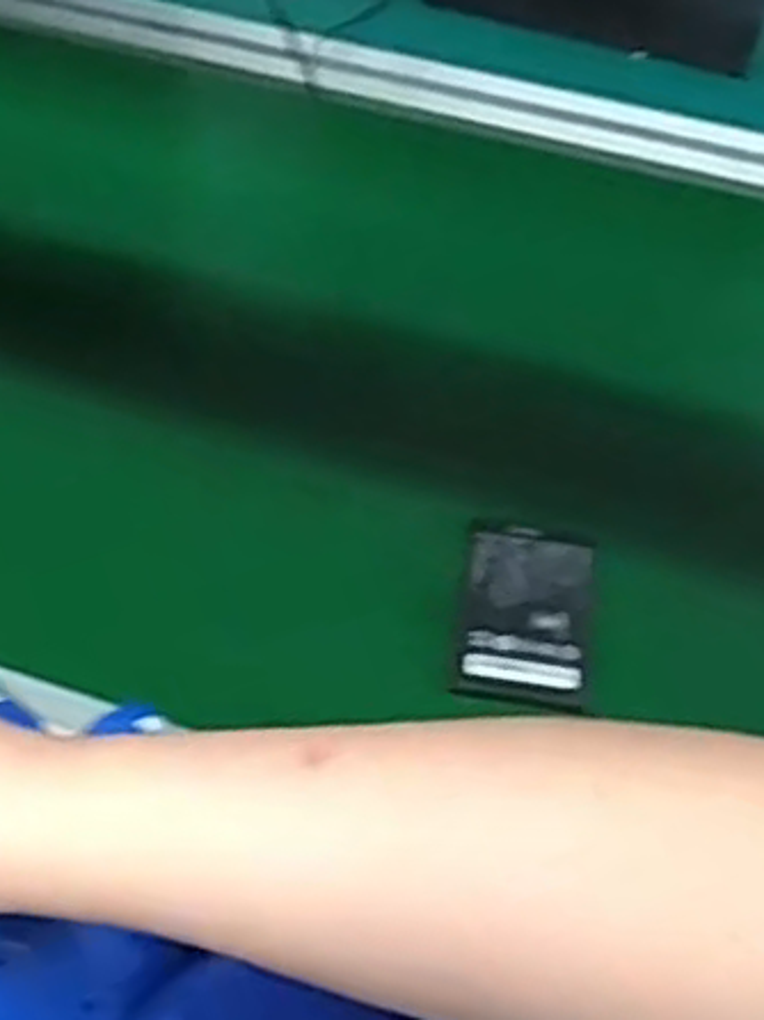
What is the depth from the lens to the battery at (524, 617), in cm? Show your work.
Opposite edges: (524, 527), (525, 702)
Real span parallel to the image plane ≈ 7.8 cm
Span in pixels = √((525 − 524)² + (702 − 527)²) = 175 px
Focal length ≈ 1420 px
Distance = focal length × real span / span in pixels = 1420 × 7.8 / 175 = 63.3 cm
